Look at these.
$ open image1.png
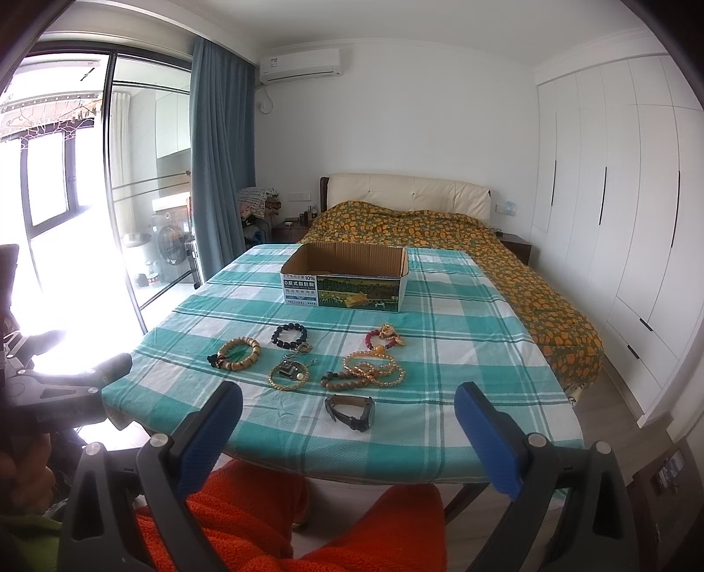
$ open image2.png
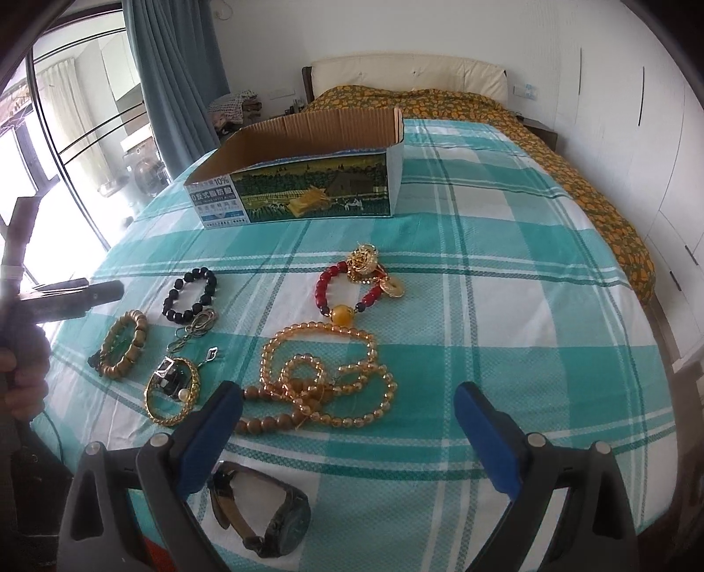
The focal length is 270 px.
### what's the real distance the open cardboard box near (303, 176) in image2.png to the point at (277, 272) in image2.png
0.11 metres

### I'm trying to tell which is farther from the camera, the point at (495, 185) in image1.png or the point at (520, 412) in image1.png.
The point at (495, 185) in image1.png

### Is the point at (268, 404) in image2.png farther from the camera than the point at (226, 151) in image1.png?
No

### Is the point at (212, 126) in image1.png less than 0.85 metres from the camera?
No

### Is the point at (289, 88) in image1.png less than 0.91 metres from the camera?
No

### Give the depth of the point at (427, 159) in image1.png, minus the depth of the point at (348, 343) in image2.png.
2.16 metres

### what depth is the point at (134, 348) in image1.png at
0.46 metres

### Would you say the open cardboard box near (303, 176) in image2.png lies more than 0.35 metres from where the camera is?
No

